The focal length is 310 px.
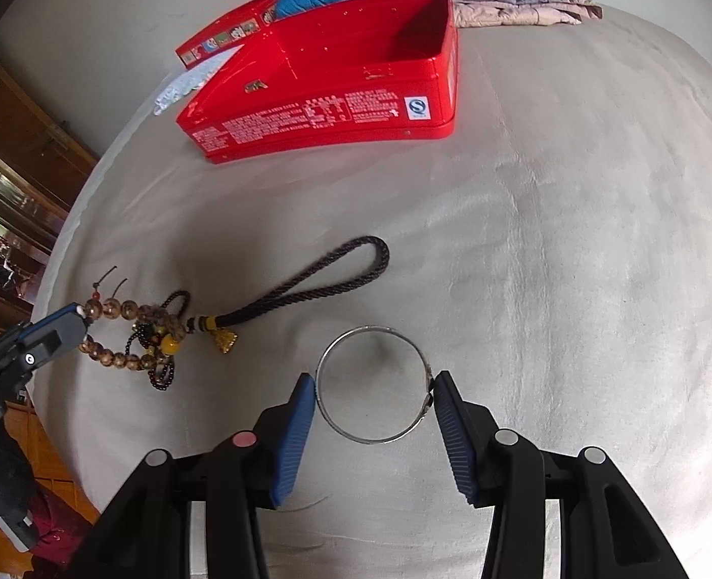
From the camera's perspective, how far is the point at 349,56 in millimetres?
304

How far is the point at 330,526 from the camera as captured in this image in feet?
0.419

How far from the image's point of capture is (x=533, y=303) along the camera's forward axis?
0.460ft

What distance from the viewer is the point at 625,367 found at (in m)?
0.111

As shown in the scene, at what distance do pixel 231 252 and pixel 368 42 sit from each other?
32.5 cm

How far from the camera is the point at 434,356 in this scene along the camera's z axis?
0.147 meters

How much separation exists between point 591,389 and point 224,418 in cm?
20.7

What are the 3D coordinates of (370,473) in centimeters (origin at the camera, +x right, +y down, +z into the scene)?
(0.6, 9.0, 13.4)

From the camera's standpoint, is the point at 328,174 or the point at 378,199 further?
the point at 328,174

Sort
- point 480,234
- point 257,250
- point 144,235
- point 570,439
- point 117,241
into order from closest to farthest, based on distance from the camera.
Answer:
point 570,439, point 480,234, point 257,250, point 144,235, point 117,241

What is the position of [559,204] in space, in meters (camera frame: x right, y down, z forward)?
(0.122, -0.053, 0.155)

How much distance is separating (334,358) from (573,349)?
0.412 feet

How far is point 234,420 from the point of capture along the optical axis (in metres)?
0.167

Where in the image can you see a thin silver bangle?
[369,438]

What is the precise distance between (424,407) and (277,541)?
0.386ft

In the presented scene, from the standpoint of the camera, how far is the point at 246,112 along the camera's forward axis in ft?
0.692

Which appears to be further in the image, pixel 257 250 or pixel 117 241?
pixel 117 241

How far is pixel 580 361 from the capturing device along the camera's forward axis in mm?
121

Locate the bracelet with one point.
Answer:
(121, 332)
